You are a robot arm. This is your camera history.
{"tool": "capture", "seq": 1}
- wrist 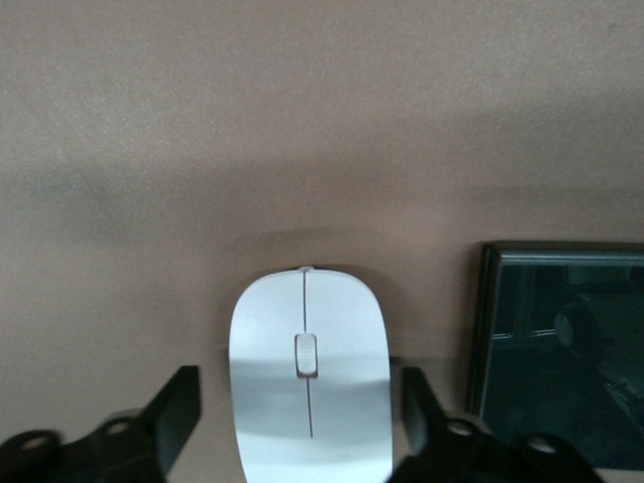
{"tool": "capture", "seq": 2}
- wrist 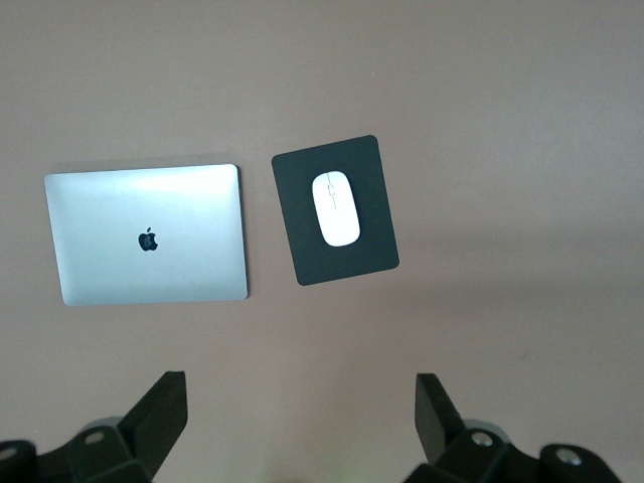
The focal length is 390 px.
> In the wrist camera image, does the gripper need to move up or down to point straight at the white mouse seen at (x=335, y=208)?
Up
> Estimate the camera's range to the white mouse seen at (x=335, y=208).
~58.8 centimeters
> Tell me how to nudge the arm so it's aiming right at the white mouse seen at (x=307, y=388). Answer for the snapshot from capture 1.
0.4 centimeters right, then 1.5 centimeters up
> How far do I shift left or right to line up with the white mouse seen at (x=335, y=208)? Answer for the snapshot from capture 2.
2.5 centimeters right
